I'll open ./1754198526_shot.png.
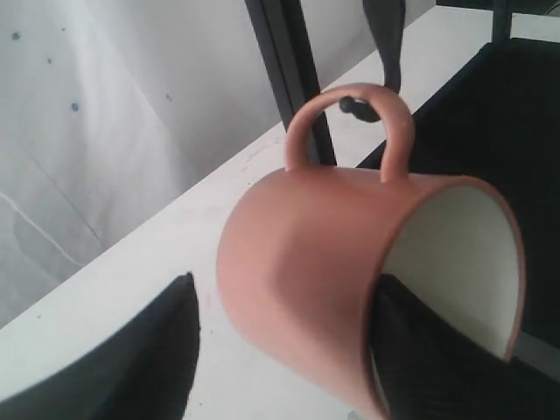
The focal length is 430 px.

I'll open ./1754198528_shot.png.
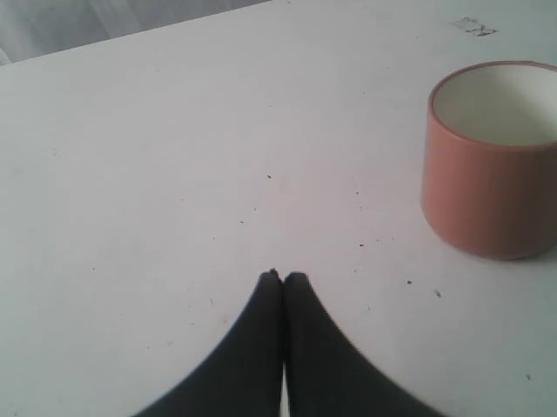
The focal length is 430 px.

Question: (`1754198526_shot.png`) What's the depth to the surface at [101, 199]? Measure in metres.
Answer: 0.621m

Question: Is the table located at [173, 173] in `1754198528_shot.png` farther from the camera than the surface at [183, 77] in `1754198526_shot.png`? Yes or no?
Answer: no

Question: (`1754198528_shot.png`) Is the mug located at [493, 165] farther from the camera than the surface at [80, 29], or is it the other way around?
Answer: the surface at [80, 29]

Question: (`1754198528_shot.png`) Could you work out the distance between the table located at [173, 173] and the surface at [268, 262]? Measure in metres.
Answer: 0.146m

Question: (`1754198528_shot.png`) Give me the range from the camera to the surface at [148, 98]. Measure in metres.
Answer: 0.507m

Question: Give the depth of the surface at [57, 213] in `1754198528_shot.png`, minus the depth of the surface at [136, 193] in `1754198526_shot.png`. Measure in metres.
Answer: -0.282m

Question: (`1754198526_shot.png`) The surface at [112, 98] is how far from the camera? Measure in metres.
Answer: 0.584m

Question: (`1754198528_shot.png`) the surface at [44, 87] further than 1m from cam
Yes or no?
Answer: no

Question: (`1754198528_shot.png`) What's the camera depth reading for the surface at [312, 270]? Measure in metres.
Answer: 0.272m

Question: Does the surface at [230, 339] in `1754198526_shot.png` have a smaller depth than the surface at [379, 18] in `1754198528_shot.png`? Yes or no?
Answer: yes

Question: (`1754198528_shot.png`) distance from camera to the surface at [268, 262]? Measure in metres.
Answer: 0.283m

